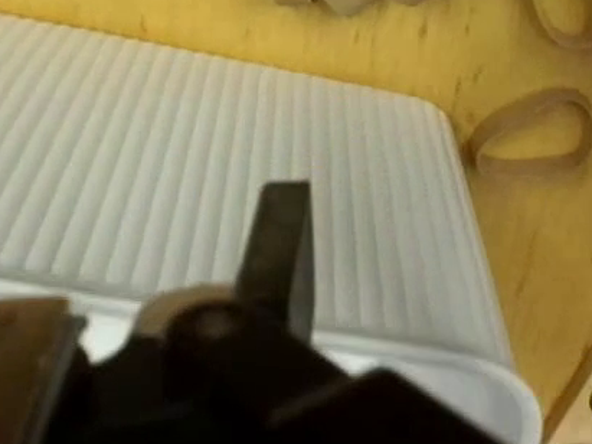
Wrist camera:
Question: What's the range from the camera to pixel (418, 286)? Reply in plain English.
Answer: Seen from the camera, pixel (418, 286) lies at a depth of 12 in.

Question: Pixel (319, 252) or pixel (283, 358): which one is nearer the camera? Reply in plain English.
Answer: Depth-wise, of pixel (319, 252) and pixel (283, 358), the nearer is pixel (283, 358).

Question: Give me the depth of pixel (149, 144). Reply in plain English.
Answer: In camera coordinates, pixel (149, 144) has a depth of 13 in.

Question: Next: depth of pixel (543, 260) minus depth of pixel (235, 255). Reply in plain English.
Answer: With pixel (235, 255) set to zero depth, pixel (543, 260) sits at 6 in.

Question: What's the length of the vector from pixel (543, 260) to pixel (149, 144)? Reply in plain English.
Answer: The segment joining pixel (543, 260) and pixel (149, 144) has a length of 7 in.

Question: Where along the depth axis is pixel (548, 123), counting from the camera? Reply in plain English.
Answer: From the lens, pixel (548, 123) is about 16 in away.

